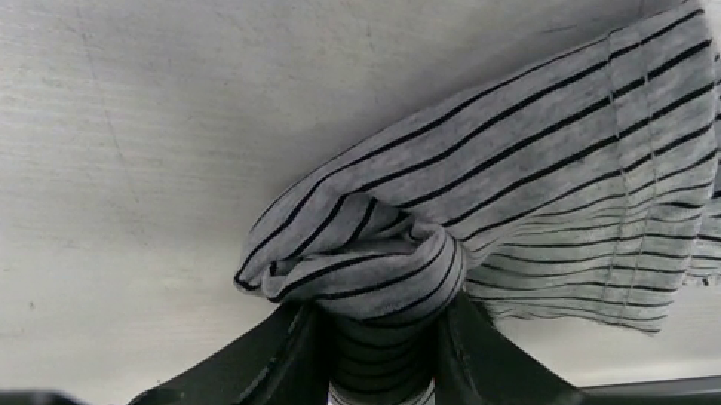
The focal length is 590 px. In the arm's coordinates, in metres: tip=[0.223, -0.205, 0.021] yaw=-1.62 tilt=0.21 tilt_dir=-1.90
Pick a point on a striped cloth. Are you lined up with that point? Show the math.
Striped cloth: pixel (589, 184)
Spot straight below the gripper: (386, 281)
Gap right in the picture ≈ 0.039 m
Gap up in the picture ≈ 0.044 m
Picture right, in the arm's axes = (cos(yaw), sin(yaw)) = (cos(-1.62), sin(-1.62)) = (-0.049, -0.999)
Picture up, in the arm's axes = (-sin(yaw), cos(yaw)) = (0.999, -0.049)
Move = gap right * picture right + gap up * picture up = 0.039 * (-0.049, -0.999) + 0.044 * (0.999, -0.049) = (0.042, -0.041) m
Target = tip + move = (0.223, -0.205) + (0.042, -0.041) = (0.265, -0.246) m
Distance to move = sqrt(0.042^2 + (-0.041)^2) = 0.059 m
Lined up (within 0.02 m)? 0.059 >= 0.02, so no
